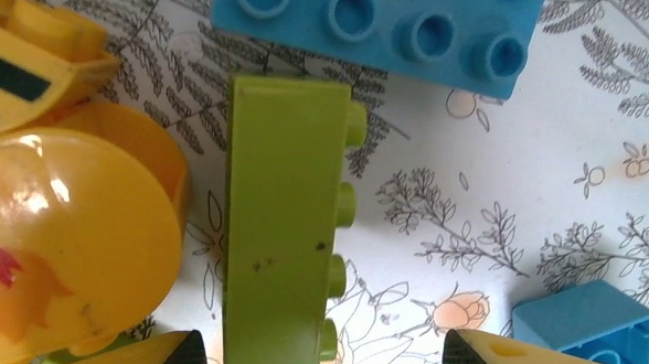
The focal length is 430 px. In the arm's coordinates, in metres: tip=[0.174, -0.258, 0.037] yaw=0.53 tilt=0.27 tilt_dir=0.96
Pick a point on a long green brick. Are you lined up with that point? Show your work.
Long green brick: pixel (284, 247)
Where the gripper would land: (323, 349)
Gap right in the picture ≈ -0.008 m
Gap up in the picture ≈ 0.028 m
Picture right, in the arm's axes = (cos(yaw), sin(yaw)) = (cos(0.53), sin(0.53)) = (0.863, 0.506)
Picture up, in the arm's axes = (-sin(yaw), cos(yaw)) = (-0.506, 0.863)
Move = gap right · picture right + gap up · picture up = -0.008 · (0.863, 0.506) + 0.028 · (-0.506, 0.863) = (-0.021, 0.020) m
New position = tip + move = (0.174, -0.258) + (-0.021, 0.020) = (0.153, -0.238) m
Distance to move = √((-0.021)² + 0.020²) = 0.029 m
Lined up (within 0.02 m)? 0.029 ≥ 0.02, so no
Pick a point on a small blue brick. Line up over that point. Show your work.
Small blue brick: pixel (583, 325)
Where the gripper would land: (323, 349)
Gap right in the picture ≈ 0.075 m
Gap up in the picture ≈ -0.012 m (as if seen from straight overhead; perspective puts the point's pixel above the landing spot)
Picture right, in the arm's axes = (cos(yaw), sin(yaw)) = (cos(0.53), sin(0.53)) = (0.863, 0.506)
Picture up, in the arm's axes = (-sin(yaw), cos(yaw)) = (-0.506, 0.863)
Move = gap right · picture right + gap up · picture up = 0.075 · (0.863, 0.506) + (-0.012) · (-0.506, 0.863) = (0.071, 0.028) m
New position = tip + move = (0.174, -0.258) + (0.071, 0.028) = (0.245, -0.230) m
Distance to move = √(0.071² + 0.028²) = 0.076 m
Lined up to begin with (within 0.02 m)? 0.076 ≥ 0.02, so no
